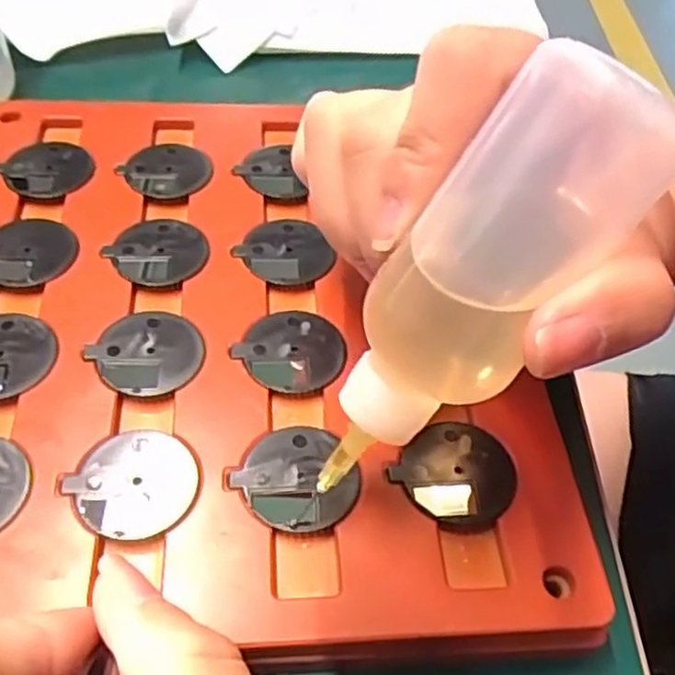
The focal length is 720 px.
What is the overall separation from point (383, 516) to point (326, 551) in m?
0.016

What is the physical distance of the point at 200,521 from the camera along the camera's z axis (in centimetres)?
17.0

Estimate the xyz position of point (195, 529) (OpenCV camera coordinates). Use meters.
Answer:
(-0.033, 0.045, 0.168)

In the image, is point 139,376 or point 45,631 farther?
point 139,376

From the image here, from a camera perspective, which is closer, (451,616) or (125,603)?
(125,603)

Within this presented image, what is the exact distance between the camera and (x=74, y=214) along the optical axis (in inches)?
9.31

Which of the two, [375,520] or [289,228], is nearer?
[375,520]

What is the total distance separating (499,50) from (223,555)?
123mm

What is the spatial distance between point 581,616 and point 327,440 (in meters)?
0.072

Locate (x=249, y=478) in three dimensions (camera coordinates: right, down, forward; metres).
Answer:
(-0.022, 0.035, 0.178)

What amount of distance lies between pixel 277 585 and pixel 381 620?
2.4cm

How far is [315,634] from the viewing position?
156 millimetres

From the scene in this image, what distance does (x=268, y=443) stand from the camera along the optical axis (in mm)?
183

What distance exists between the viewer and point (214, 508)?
0.564 ft

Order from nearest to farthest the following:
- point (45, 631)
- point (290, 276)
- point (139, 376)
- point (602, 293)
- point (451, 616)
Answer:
point (45, 631), point (602, 293), point (451, 616), point (139, 376), point (290, 276)

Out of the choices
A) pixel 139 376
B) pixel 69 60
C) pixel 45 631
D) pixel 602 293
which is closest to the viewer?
pixel 45 631

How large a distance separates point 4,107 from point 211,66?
0.321 ft

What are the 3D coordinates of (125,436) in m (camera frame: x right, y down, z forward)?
(-0.053, 0.025, 0.181)

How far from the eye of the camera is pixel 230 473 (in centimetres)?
17.8

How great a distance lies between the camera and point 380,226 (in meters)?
0.154

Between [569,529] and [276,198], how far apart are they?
14.1cm

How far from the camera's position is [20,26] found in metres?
0.636

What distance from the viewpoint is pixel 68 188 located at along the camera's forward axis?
0.239m
